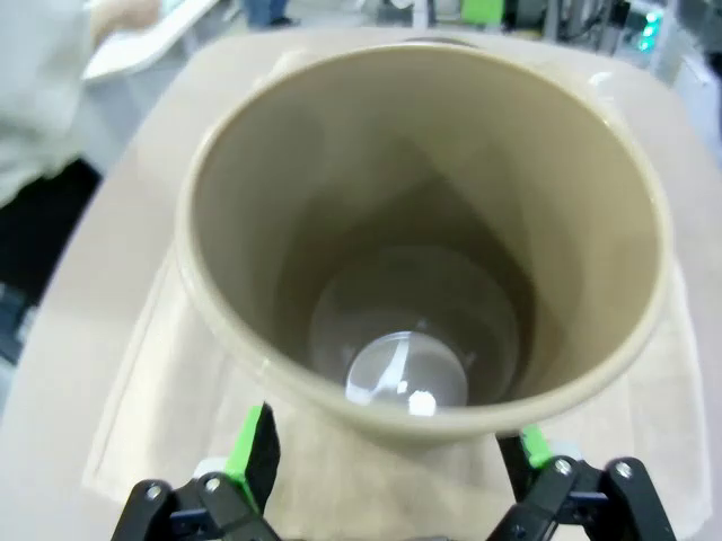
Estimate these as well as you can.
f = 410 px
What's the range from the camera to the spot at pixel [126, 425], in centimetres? 19.9 cm
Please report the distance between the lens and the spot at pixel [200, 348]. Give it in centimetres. 20.6 cm
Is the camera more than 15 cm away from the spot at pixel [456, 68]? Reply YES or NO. NO
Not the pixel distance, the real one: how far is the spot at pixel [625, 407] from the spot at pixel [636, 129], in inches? 11.5 in
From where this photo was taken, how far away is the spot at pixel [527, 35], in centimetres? 164.8 cm
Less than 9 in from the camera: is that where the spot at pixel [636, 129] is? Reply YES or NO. NO
